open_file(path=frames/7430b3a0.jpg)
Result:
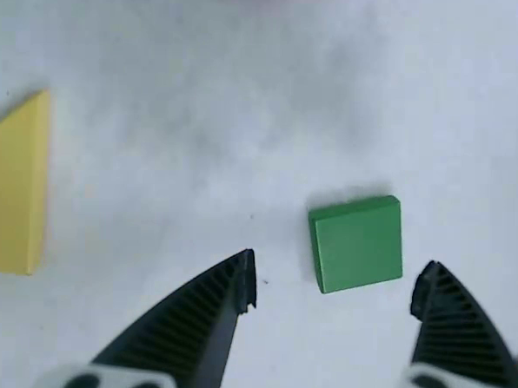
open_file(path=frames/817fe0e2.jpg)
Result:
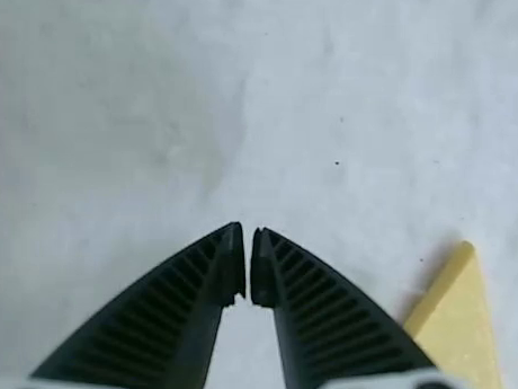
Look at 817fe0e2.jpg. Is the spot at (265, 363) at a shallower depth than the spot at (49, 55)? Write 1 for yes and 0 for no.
0
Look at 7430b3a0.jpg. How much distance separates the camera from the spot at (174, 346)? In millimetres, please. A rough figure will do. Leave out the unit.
87
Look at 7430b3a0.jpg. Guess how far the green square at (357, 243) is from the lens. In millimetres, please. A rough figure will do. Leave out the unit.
174
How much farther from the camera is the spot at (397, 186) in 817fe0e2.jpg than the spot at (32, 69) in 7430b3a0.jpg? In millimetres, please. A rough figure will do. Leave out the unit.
32
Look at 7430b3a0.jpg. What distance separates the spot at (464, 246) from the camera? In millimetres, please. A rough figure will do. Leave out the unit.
193
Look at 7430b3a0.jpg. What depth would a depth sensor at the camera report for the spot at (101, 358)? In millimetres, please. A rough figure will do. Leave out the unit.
82
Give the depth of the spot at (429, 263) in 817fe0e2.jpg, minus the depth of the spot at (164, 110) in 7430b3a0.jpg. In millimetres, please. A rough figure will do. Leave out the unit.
25
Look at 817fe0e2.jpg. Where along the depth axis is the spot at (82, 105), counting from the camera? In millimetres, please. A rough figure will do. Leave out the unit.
155
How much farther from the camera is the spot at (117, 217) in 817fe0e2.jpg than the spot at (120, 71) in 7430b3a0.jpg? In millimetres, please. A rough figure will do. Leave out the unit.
28
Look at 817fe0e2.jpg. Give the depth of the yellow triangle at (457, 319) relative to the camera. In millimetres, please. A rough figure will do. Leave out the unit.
167
